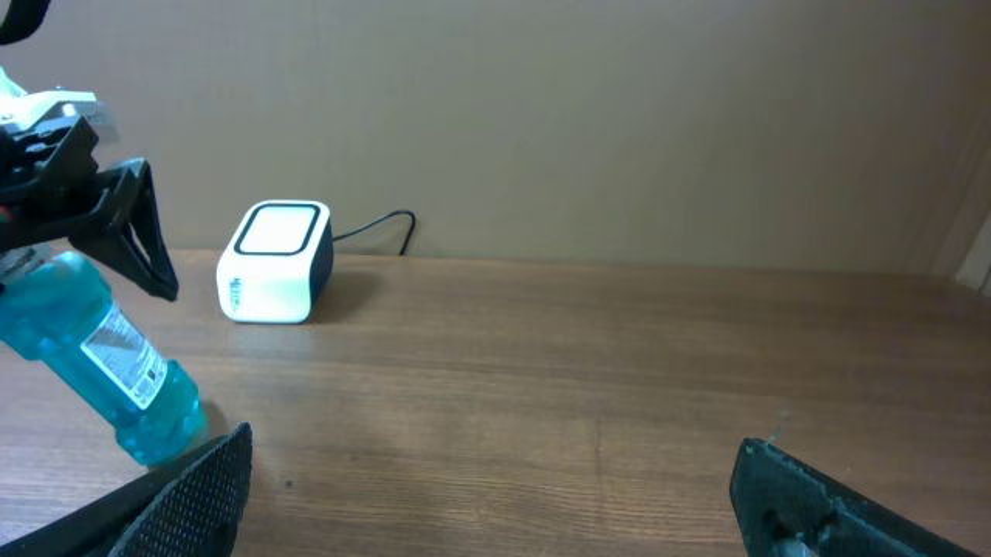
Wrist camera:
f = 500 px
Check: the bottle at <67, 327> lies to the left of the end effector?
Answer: yes
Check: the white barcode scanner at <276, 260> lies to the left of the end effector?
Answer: yes
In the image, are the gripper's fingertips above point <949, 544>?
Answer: yes
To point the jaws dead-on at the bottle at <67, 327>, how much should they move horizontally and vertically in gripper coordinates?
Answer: 21.5 centimetres to the left, 5.6 centimetres down
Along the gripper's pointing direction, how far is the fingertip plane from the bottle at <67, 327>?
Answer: 14.5 centimetres
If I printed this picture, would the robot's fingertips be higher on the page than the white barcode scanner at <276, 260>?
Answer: no
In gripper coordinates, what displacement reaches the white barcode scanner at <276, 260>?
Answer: 20.5 centimetres to the left, 11.2 centimetres down, 36.5 centimetres forward
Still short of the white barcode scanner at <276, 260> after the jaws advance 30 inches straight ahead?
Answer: no
